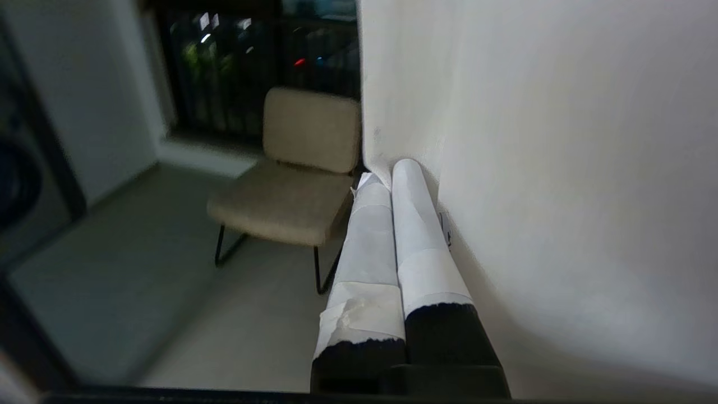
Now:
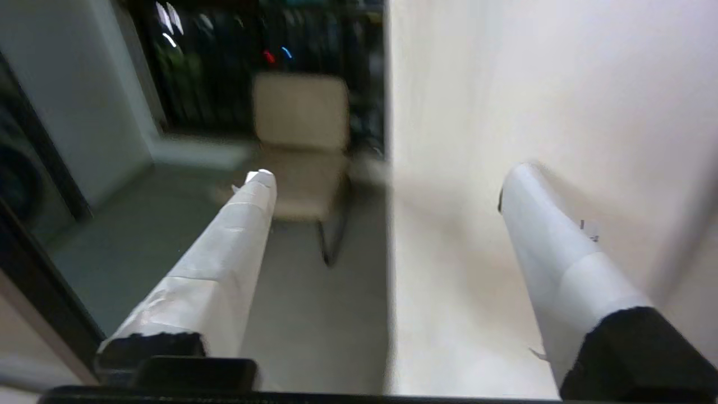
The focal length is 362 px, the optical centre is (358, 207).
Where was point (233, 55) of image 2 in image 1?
[249, 66]
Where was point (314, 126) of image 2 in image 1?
[323, 147]
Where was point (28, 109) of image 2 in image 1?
[36, 102]
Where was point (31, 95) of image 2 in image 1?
[41, 89]
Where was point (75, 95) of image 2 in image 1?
[87, 92]
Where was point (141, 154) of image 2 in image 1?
[148, 155]
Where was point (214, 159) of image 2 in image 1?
[221, 168]
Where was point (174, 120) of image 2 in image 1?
[185, 125]
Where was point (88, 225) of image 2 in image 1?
[84, 224]
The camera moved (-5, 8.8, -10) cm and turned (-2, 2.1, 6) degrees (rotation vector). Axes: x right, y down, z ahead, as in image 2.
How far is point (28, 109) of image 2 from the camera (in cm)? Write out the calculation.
In image 1: (36, 102)
Lens distortion: small
Corrected for the turn = (36, 102) rotated by (2, -2.1, -6) degrees = (-2, 121)
Parallax in x = -2 - 28 = -30 px
Pixels from centre = -2 - 358 = -360 px
Depth = (focal length * move right - pixels from centre * move ahead) / parallax = (362 * (-5) - (-360) * (-10)) / (-30) = (-1810 - 3600) / (-30) = -5410 / (-30) = 180.3 cm
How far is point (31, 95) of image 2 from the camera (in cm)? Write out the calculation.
In image 1: (41, 89)
Lens distortion: small
Corrected for the turn = (41, 89) rotated by (2, -2.1, -6) degrees = (1, 107)
Parallax in x = 1 - 31 = -30 px
Pixels from centre = 1 - 358 = -357 px
Depth = (focal length * move right - pixels from centre * move ahead) / parallax = (362 * (-5) - (-357) * (-10)) / (-30) = (-1810 - 3570) / (-30) = -5380 / (-30) = 179.3 cm
